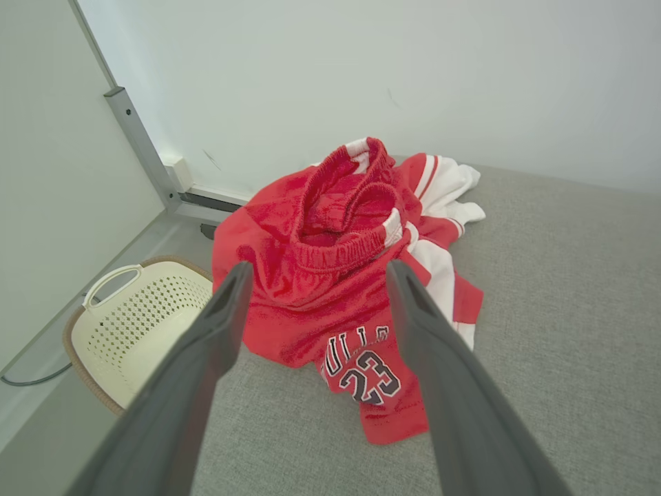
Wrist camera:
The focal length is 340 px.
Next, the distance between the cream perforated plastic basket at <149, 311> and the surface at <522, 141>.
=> 77.0 cm.
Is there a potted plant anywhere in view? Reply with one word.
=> No
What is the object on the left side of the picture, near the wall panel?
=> It is a cream plastic basket with small holes and a handle.
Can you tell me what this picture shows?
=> A gripper's two dark fingers reach toward a crumpled red and white piece of clothing with the number 23 on a grey surface, with a cream perforated basket to the left.
